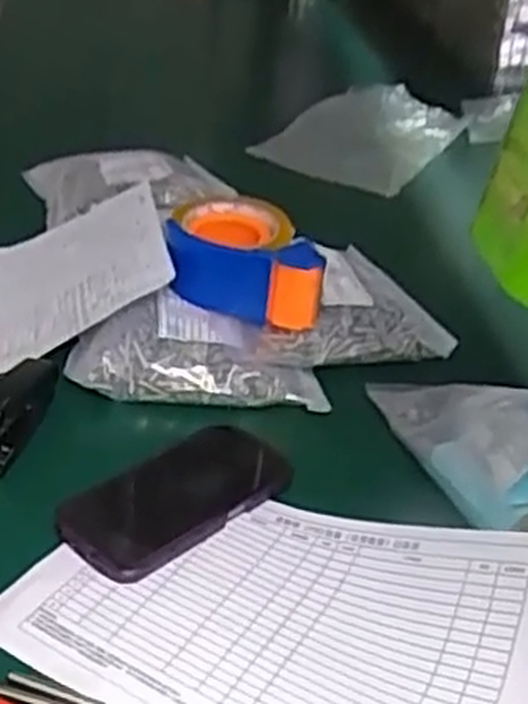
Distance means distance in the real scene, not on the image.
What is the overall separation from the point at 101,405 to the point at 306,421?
0.549ft

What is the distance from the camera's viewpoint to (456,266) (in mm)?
1043

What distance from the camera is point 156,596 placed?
0.578 m

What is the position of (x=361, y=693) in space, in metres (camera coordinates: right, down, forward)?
(0.056, 0.196, 0.518)

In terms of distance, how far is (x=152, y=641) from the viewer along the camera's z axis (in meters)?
0.542

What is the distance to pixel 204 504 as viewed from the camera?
2.108ft

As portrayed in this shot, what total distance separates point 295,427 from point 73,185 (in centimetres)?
42.1

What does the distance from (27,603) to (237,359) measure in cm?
28.3

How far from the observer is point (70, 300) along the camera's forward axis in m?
0.825

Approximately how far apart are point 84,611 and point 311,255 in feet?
1.164

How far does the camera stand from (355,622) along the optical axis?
566 mm

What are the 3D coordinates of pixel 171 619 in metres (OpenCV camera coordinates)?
(-0.058, 0.167, 0.562)

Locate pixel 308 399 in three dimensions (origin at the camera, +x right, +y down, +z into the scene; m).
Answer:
(0.034, 0.040, 0.756)

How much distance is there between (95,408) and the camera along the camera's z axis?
0.760 metres

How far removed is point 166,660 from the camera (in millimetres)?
529

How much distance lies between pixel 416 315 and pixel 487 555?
343mm

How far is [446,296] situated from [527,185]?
0.628 m

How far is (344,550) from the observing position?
0.611 meters
